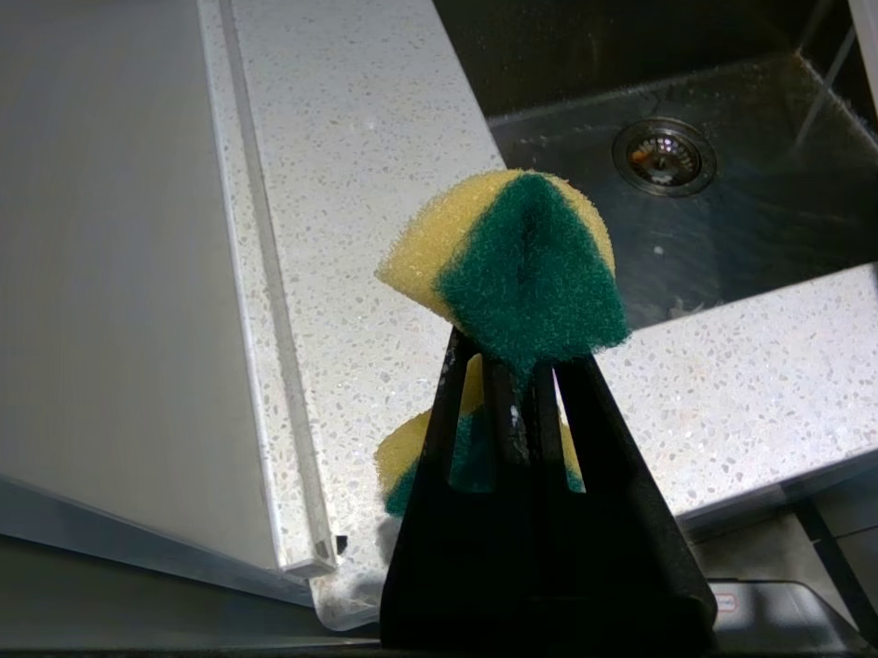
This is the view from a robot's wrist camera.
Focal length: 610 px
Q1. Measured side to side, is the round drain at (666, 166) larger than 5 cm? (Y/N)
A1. Y

